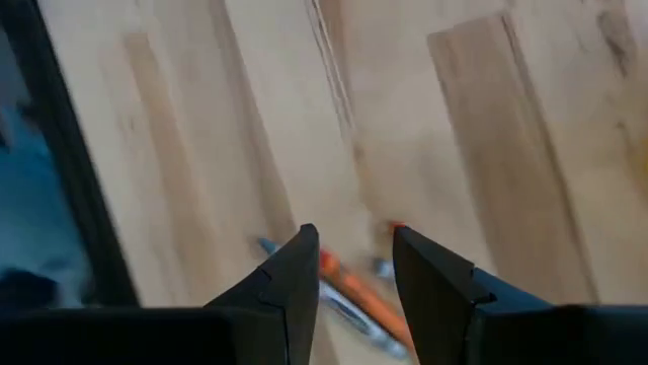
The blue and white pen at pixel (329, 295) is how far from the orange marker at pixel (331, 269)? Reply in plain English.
About 1.3 centimeters apart.
